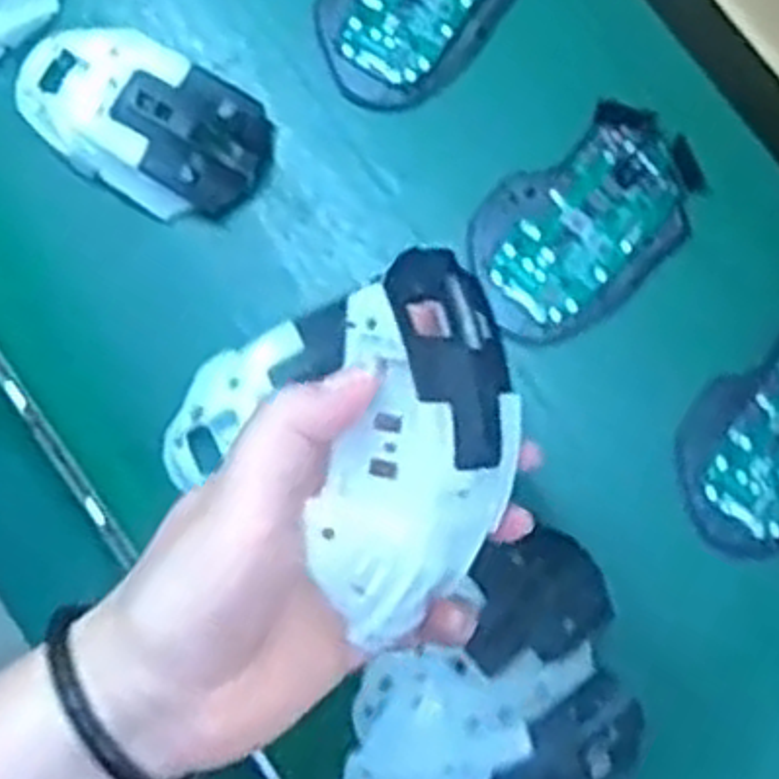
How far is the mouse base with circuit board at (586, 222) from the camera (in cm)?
57.5
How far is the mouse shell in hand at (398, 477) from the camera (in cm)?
36.4
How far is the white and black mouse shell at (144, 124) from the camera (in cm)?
56.8
